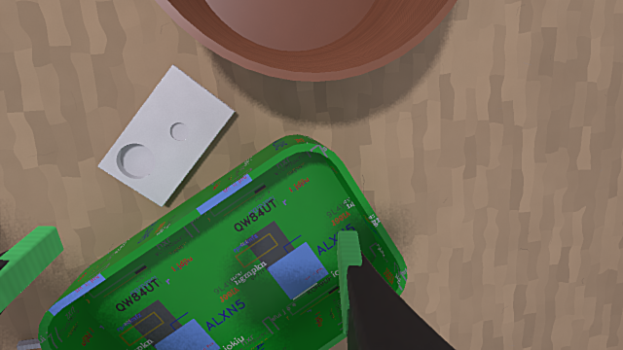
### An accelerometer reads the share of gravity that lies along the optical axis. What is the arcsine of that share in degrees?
74°.

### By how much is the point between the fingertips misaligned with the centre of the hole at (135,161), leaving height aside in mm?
70 mm.

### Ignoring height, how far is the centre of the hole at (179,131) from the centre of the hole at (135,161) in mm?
40 mm.

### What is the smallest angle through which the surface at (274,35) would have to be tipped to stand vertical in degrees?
90°.

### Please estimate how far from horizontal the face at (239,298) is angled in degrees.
0°.

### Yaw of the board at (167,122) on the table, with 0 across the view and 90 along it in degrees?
51°.

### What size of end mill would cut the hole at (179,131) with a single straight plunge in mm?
14 mm.

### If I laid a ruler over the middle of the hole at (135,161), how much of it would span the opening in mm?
27 mm.

